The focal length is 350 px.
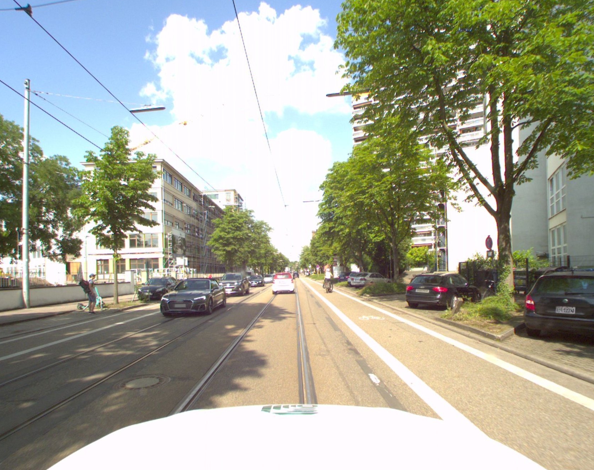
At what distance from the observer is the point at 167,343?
7.67 metres

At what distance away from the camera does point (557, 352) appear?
20.2 feet

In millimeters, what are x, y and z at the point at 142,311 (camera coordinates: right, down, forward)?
(-6936, 3406, 15031)

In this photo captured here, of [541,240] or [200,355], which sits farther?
[541,240]

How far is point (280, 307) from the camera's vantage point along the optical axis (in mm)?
14764

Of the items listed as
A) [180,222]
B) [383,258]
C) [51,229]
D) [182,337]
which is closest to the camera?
[182,337]

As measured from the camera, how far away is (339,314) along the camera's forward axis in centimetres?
1219

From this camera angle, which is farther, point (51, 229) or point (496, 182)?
point (51, 229)

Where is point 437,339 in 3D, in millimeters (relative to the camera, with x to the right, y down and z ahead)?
(3175, 2335, 7741)

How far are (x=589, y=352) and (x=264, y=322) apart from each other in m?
7.62

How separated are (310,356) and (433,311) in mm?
8234

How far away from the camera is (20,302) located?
16.0 meters

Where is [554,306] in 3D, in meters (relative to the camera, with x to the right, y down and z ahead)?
(5.29, 1.46, 7.19)

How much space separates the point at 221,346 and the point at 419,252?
5565 centimetres

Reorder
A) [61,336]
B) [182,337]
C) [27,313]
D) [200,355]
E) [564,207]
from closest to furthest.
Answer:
[200,355]
[182,337]
[61,336]
[27,313]
[564,207]

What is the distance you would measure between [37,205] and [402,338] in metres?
28.1

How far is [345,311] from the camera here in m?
13.2

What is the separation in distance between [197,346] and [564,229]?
25518 millimetres

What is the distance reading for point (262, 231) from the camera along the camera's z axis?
2439 inches

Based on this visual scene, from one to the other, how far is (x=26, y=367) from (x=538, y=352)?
898 centimetres

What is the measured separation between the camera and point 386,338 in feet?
25.5

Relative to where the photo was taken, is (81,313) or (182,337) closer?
(182,337)

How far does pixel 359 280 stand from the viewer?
98.5 feet
